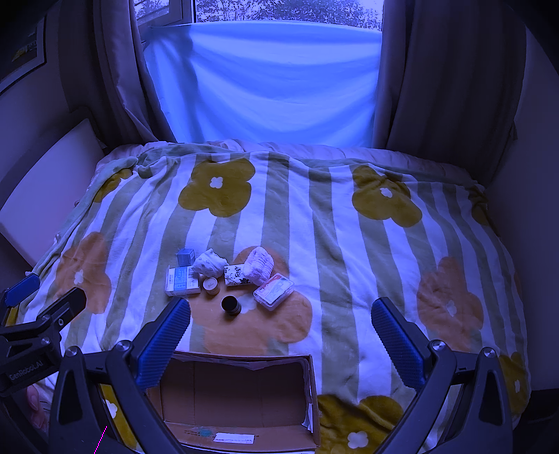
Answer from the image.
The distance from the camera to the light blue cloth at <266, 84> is 79.7cm.
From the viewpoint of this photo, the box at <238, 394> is 31.3cm away.
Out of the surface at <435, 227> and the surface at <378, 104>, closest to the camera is the surface at <435, 227>.
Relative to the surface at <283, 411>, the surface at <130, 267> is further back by 17.1cm.
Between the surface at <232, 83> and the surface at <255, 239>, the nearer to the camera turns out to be the surface at <255, 239>.
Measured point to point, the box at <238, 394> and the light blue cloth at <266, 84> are 110.8cm apart.
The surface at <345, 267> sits 47.9cm from the camera.
